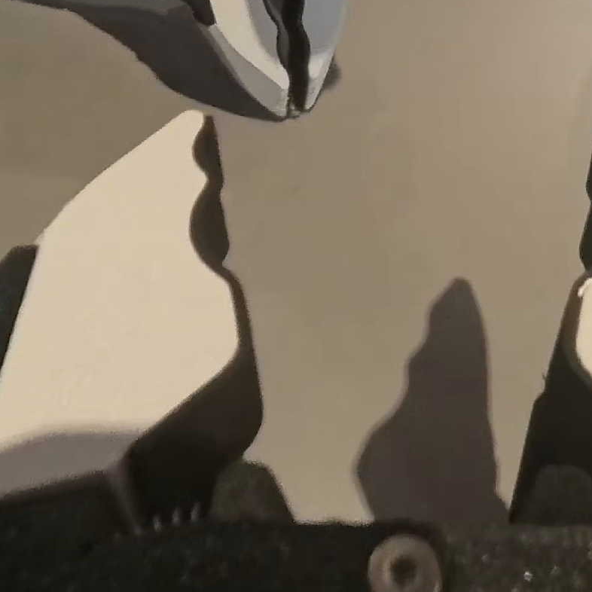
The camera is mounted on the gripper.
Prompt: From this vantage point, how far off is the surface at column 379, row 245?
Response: about 23.7 centimetres

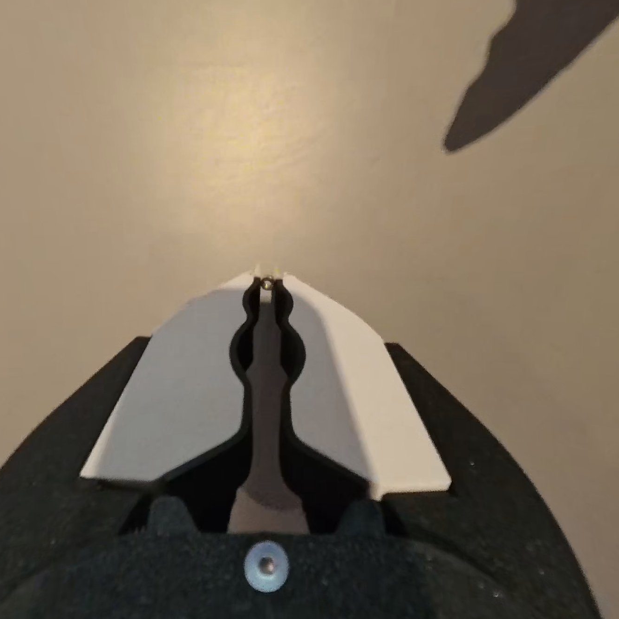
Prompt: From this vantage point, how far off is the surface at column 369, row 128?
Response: about 14.3 centimetres

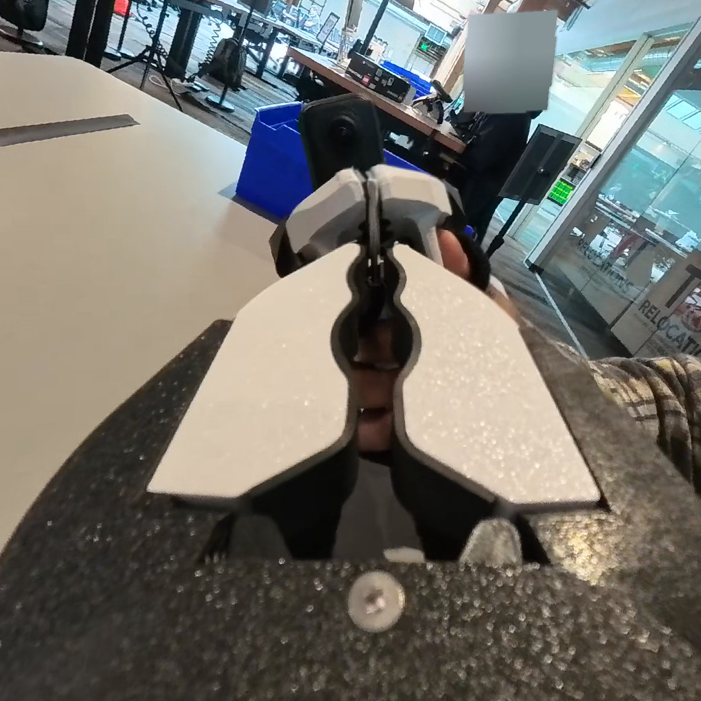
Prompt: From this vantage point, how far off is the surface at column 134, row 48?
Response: about 375.5 centimetres

